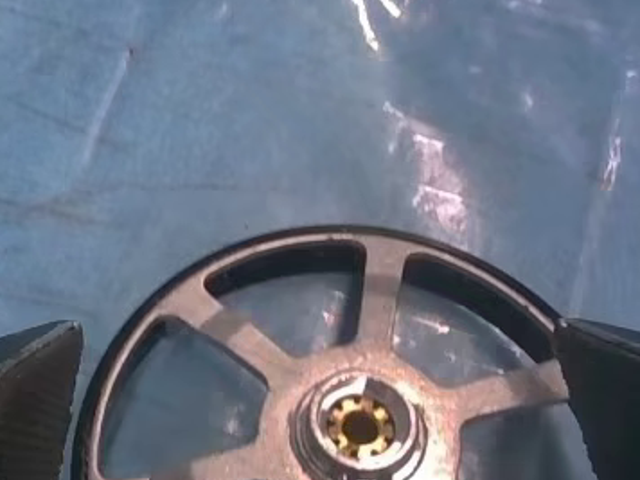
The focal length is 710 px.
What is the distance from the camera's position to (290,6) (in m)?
0.167

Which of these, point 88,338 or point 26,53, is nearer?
point 88,338

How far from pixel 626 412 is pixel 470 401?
31 millimetres

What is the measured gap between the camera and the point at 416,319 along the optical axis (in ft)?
0.451

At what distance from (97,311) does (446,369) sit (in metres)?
0.068

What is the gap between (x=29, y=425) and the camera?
0.254 feet

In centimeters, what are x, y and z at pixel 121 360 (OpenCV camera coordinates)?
(-3.4, 2.1, 11.7)

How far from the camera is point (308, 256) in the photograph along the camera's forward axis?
0.433 feet

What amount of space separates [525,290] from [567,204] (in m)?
0.031

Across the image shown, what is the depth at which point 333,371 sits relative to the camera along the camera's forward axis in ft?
0.373

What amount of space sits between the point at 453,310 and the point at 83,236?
7.5cm

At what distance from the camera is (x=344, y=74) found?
0.161 m

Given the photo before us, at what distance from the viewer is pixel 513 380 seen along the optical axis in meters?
0.119

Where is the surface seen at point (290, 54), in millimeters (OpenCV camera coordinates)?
(-7, -42, 162)

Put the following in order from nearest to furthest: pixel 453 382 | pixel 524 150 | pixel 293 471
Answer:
1. pixel 293 471
2. pixel 453 382
3. pixel 524 150

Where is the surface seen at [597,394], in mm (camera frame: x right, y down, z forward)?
(35, 20, 93)

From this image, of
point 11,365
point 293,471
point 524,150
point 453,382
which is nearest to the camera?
point 11,365

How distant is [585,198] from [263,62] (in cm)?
7.4

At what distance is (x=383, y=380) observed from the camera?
0.113 meters

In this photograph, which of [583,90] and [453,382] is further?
[583,90]

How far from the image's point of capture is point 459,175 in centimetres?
15.2
